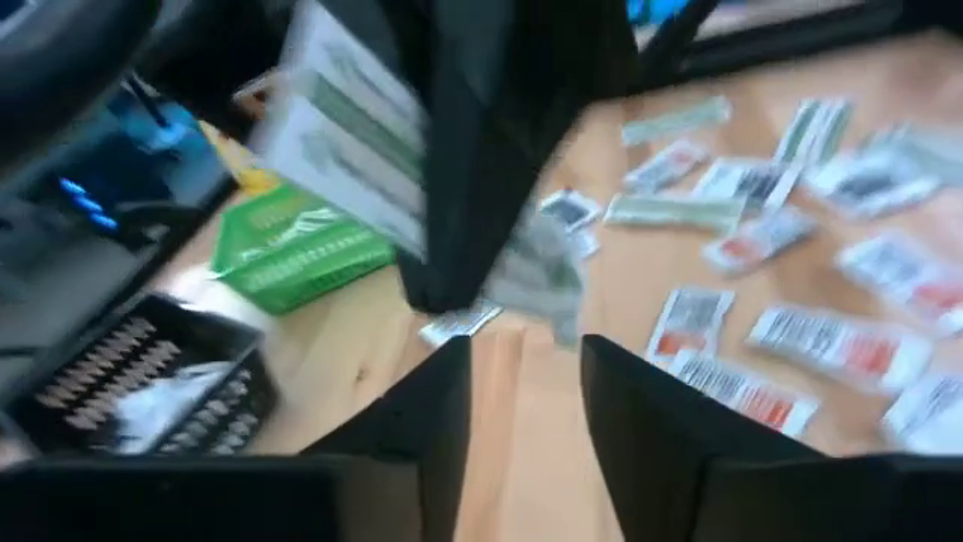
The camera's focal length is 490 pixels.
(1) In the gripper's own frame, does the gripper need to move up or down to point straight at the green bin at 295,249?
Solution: Go down.
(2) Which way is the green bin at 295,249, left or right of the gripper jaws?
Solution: It's left for the green bin at 295,249.
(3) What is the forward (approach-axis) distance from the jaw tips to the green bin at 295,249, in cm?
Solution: About 23.6 centimeters.
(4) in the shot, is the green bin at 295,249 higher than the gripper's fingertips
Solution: Yes.
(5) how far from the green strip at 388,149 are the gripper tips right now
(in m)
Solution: That's about 0.054 meters.
